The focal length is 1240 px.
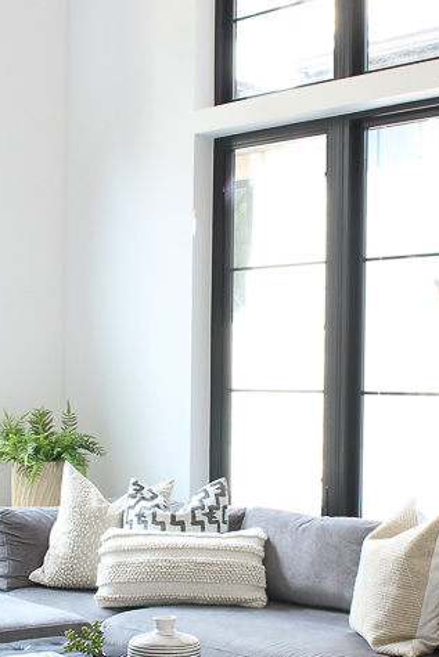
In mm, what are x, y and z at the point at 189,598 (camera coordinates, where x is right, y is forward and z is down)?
(-117, 4660, 1025)

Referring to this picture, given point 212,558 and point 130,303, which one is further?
point 130,303

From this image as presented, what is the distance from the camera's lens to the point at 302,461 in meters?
5.57

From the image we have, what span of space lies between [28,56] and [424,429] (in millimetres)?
2929

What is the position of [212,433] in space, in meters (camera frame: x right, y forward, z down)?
(-0.03, 5.95, 0.51)

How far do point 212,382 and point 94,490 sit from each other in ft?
3.28

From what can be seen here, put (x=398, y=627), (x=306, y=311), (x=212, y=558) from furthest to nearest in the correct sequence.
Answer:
1. (x=306, y=311)
2. (x=212, y=558)
3. (x=398, y=627)

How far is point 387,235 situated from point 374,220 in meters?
0.10

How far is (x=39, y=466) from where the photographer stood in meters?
5.99

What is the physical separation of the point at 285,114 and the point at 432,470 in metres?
1.69

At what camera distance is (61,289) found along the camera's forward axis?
6.63 meters

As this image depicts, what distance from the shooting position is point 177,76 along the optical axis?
19.9 feet

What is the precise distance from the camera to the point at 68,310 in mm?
6629

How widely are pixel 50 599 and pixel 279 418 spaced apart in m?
1.41

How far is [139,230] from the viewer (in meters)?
6.21

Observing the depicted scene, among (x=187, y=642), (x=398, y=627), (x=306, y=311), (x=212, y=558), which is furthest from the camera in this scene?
(x=306, y=311)

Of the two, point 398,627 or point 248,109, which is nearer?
point 398,627

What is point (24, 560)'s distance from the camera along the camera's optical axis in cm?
515

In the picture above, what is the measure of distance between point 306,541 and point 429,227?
140 cm

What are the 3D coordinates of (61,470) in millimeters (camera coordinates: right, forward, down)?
(-783, 6157, 709)

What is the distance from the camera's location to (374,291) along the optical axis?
17.5 ft

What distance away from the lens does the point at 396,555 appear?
154 inches

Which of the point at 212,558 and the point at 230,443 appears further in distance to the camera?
the point at 230,443
